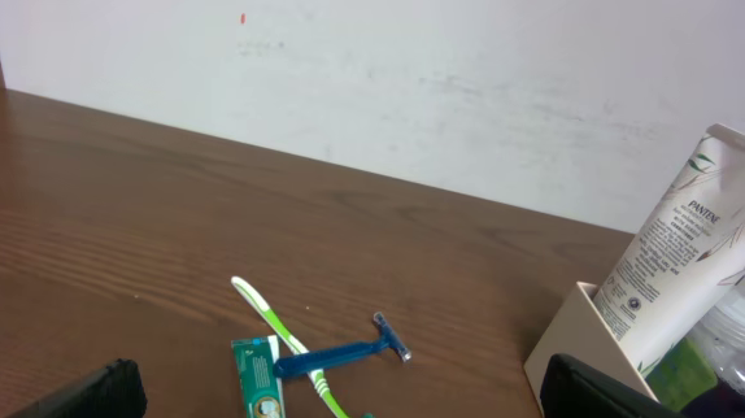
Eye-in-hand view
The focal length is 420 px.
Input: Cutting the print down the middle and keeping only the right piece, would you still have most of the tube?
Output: yes
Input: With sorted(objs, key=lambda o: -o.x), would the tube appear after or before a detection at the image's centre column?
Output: before
